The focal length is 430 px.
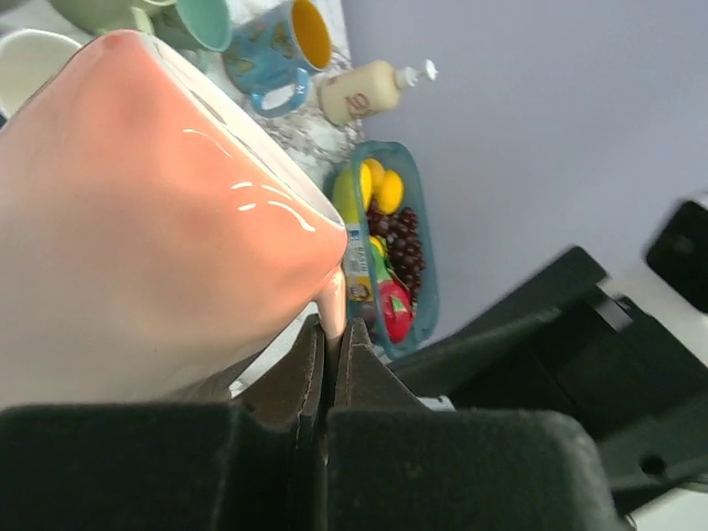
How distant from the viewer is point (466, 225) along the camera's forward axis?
0.835 metres

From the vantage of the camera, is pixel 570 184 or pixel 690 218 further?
pixel 570 184

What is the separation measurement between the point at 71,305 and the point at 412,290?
74.4 cm

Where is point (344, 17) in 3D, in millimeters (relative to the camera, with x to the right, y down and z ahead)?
(-25, -515, 873)

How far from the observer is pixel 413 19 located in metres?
0.804

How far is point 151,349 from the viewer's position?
0.095m

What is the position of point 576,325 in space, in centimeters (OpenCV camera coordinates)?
(10.4, 2.6, 20.3)

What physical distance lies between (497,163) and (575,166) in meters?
0.130

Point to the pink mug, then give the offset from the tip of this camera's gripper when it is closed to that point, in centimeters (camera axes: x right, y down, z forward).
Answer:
(155, 221), offset (-3.2, -2.8, -6.6)

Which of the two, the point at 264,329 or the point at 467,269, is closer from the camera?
the point at 264,329

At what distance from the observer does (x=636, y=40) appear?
25.46 inches

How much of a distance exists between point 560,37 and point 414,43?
25.6cm

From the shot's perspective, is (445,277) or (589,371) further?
(445,277)

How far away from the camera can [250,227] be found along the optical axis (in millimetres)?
87

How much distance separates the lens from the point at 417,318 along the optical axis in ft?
2.841

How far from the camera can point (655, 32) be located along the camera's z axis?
0.633 metres

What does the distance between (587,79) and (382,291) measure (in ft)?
1.557

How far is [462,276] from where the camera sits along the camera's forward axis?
0.860 meters
